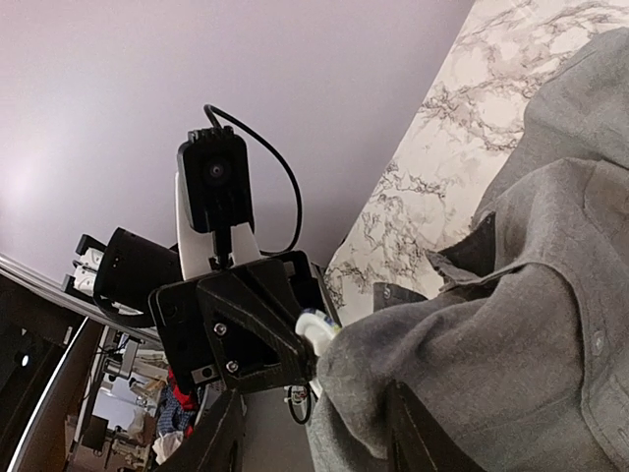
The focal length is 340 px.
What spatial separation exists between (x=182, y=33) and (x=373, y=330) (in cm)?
57.9

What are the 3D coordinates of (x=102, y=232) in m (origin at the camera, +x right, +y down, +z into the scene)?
(-0.403, -0.002, 0.588)

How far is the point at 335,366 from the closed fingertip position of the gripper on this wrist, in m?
0.015

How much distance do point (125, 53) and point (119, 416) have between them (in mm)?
3456

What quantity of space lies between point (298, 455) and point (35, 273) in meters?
0.662

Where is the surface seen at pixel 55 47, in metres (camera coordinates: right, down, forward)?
(-0.463, -0.342, 0.439)

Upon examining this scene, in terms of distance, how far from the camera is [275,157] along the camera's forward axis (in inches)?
23.08

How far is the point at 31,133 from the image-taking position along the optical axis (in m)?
0.489

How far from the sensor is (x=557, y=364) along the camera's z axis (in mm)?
95

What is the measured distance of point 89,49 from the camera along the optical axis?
1.502 ft

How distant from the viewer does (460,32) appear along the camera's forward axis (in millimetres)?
472

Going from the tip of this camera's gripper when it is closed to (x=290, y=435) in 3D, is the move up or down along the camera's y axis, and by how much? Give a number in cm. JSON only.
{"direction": "down", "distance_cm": 26.2}

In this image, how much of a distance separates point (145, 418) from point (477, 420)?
12.020ft

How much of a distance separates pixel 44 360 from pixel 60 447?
1.302 m

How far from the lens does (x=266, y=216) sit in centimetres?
63.2

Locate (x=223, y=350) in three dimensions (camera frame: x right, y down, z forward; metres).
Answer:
(-0.042, 0.059, 0.161)

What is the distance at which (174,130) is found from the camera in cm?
54.4

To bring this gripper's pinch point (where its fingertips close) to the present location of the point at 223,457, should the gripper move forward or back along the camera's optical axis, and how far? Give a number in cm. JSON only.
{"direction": "back", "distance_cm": 2.5}

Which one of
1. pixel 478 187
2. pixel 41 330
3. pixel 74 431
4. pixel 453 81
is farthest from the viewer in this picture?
pixel 74 431

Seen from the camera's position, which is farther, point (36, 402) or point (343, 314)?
point (36, 402)

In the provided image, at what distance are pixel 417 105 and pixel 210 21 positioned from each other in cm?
40.5

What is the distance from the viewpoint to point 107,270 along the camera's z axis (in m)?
0.218

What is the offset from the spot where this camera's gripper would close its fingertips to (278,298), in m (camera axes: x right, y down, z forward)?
(-0.014, -0.023, 0.056)

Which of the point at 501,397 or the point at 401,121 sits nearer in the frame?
the point at 501,397

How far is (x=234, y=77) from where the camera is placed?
52.8 centimetres

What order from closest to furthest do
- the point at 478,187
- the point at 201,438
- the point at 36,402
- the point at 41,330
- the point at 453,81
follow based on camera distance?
the point at 201,438 → the point at 478,187 → the point at 453,81 → the point at 41,330 → the point at 36,402
